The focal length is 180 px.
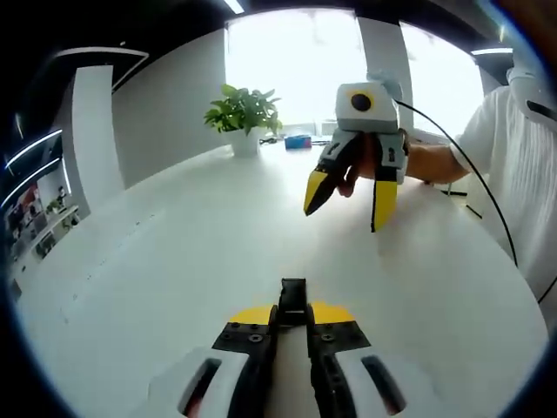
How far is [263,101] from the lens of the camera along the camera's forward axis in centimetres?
70.3

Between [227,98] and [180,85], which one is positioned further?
[180,85]

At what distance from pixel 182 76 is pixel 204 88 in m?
0.405

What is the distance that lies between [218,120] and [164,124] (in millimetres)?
1764

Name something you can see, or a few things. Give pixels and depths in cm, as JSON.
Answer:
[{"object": "white table", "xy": [174, 261], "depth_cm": 18.6}, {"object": "potted green plant", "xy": [244, 117], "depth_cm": 67.6}]

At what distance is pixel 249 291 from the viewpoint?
148 mm

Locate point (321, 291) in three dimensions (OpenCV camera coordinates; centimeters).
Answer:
(2.9, 5.8, 14.2)

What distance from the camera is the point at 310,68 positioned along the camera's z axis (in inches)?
62.22

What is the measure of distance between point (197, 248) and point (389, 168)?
0.234m

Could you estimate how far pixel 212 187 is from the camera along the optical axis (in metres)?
0.414

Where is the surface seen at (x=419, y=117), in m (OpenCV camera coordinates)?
(1.728, -1.315, 1.650)

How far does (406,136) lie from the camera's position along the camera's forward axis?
18.0 centimetres

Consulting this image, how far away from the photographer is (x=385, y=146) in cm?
17.5

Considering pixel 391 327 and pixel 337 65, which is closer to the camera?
pixel 391 327

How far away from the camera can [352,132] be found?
0.660ft

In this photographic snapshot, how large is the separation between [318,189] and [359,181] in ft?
0.715

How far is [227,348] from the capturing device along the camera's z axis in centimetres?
6.1

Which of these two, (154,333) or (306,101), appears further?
(306,101)
